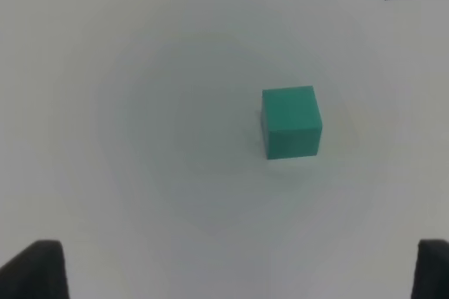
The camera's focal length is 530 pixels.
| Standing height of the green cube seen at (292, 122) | 42 mm |
